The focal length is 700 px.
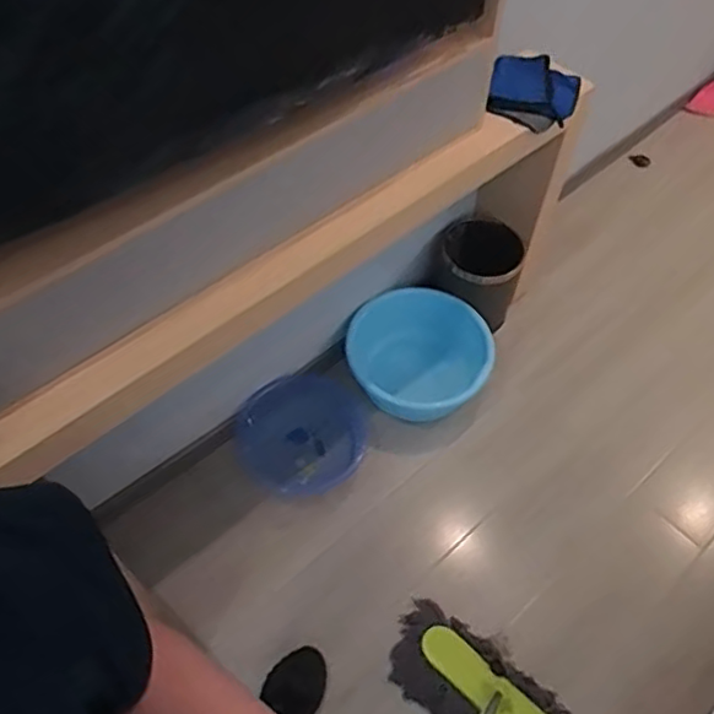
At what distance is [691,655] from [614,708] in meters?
0.21

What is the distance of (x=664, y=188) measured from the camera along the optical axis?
90.35 inches

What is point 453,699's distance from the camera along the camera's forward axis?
4.676ft

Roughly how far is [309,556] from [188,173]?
37.87 inches

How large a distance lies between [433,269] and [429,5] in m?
0.78

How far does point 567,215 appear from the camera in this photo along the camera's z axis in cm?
208.2

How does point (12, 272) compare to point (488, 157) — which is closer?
point (12, 272)

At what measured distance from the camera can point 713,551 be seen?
1617mm

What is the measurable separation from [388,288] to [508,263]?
31.8cm

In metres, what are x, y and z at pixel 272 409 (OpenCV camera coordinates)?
(-0.213, 0.132, 1.765)

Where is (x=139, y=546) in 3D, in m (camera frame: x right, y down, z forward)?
(-0.516, 0.449, 1.652)

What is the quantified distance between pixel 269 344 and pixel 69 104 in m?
0.83

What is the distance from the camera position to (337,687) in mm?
1472

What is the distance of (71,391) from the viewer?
1072 millimetres

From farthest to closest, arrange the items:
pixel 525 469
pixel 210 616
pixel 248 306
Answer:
pixel 525 469
pixel 210 616
pixel 248 306

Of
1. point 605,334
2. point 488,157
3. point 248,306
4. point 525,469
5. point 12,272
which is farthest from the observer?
point 605,334

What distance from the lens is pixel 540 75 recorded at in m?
1.50

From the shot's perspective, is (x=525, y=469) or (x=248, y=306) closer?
(x=248, y=306)

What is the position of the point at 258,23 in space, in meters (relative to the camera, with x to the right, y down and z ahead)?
(-0.148, -0.500, 1.047)

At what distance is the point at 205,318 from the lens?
1.13 m

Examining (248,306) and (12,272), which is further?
(248,306)

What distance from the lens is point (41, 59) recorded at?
80.9 centimetres

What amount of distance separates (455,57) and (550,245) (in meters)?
0.98
